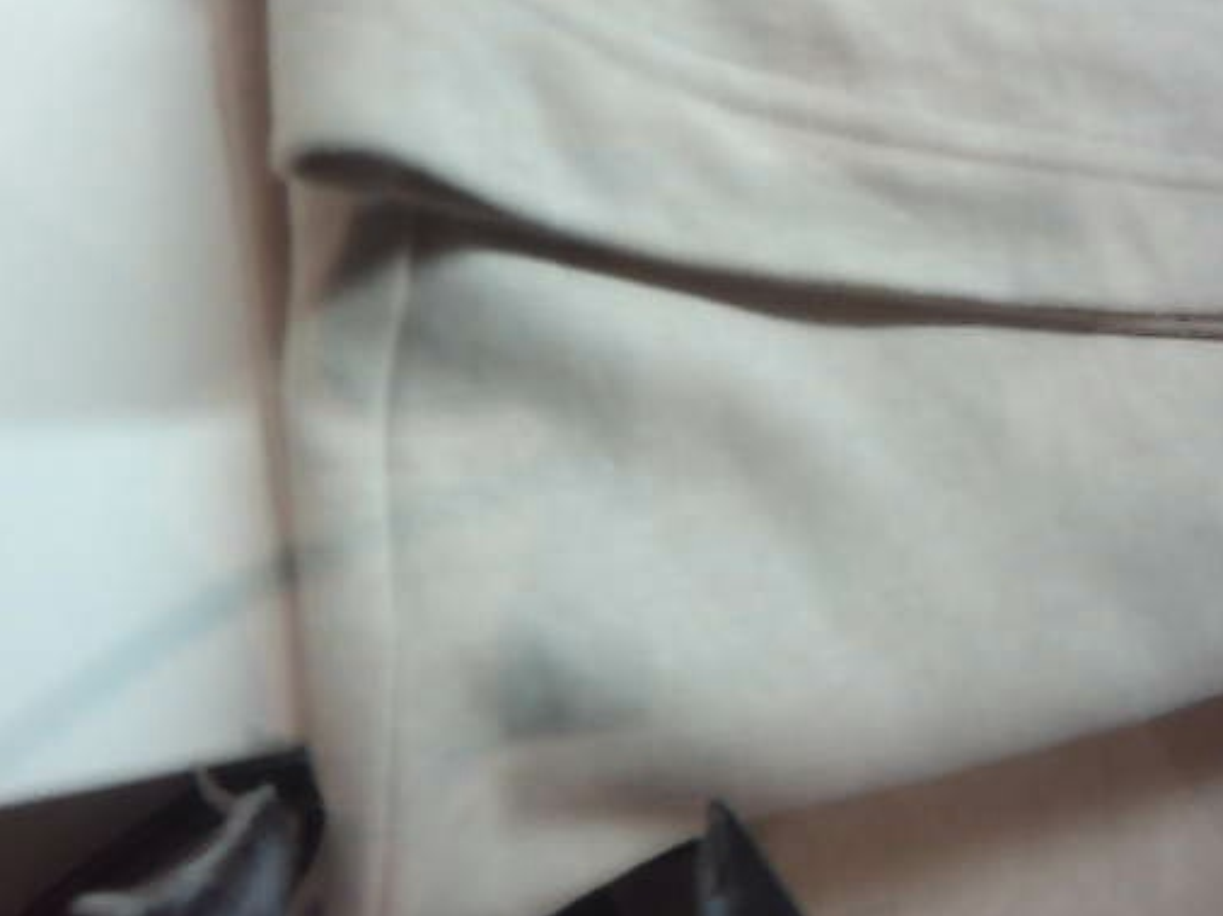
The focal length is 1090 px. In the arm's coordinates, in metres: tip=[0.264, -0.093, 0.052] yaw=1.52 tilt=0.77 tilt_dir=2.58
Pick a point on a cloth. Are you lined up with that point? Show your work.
Cloth: pixel (820, 368)
Spot straight below the gripper: (416, 791)
Offset right in the image ~ 0.054 m
Offset up in the image ~ 0.050 m
Image right, in the arm's axes = (cos(yaw), sin(yaw)) = (cos(1.52), sin(1.52)) = (0.051, 0.999)
Image up, in the arm's axes = (-sin(yaw), cos(yaw)) = (-0.999, 0.051)
Move = offset right * image right + offset up * image up = 0.054 * (0.051, 0.999) + 0.050 * (-0.999, 0.051) = (-0.047, 0.056) m
New position = tip + move = (0.264, -0.093) + (-0.047, 0.056) = (0.217, -0.037) m
Distance to move = sqrt((-0.047)**2 + 0.056**2) = 0.073 m
Lined up (within 0.02 m)? 0.073 >= 0.02, so no
